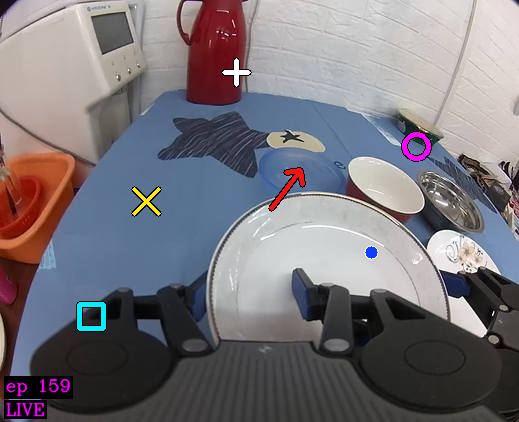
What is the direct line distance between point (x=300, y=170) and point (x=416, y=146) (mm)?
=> around 449 millimeters
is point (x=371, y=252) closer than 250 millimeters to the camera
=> yes
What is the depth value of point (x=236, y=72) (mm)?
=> around 479 millimeters
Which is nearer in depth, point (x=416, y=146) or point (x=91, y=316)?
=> point (x=91, y=316)
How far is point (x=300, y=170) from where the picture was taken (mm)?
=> around 316 millimeters
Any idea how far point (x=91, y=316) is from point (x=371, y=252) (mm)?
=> around 192 millimeters
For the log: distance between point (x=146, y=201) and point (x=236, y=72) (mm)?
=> around 387 millimeters
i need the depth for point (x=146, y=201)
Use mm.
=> around 259 millimeters
